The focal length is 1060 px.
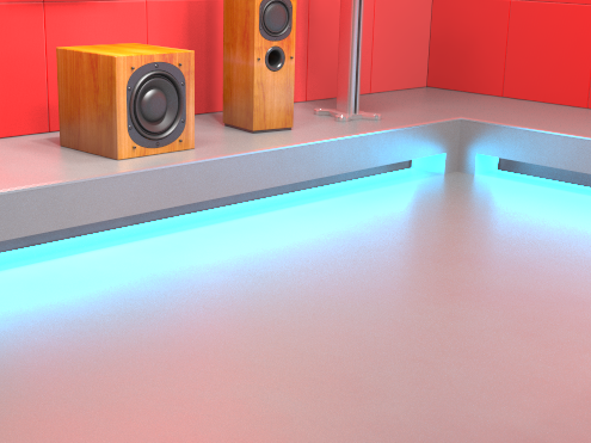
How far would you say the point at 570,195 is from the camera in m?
4.57

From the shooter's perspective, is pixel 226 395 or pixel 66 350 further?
pixel 66 350

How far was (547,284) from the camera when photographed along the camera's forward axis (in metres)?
3.31

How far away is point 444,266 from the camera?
3468mm

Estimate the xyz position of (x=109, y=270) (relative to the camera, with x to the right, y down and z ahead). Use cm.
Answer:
(-58, 15, 333)

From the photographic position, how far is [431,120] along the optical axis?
191 inches

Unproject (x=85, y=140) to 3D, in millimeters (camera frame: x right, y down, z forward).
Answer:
(-758, -291, 3856)

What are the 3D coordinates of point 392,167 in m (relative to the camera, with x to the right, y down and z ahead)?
(0.45, -0.25, 4.95)

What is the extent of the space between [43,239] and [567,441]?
2027mm

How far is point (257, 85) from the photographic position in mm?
4318

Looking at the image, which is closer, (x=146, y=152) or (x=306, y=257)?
(x=306, y=257)

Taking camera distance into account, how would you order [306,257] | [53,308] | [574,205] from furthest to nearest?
[574,205] → [306,257] → [53,308]

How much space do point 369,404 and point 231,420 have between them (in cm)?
33

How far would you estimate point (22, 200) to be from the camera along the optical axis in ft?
10.8

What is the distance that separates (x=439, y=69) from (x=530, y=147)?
4.47ft

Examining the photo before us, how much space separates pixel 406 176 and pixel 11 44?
1.83 metres

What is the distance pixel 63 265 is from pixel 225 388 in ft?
3.61

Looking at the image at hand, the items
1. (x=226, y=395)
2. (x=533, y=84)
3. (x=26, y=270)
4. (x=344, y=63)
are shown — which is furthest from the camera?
(x=533, y=84)

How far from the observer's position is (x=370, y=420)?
7.56ft

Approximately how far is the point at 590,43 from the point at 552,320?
2.68m

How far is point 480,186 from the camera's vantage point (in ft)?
15.4

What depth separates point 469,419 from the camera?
232 cm

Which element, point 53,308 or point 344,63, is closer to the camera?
point 53,308
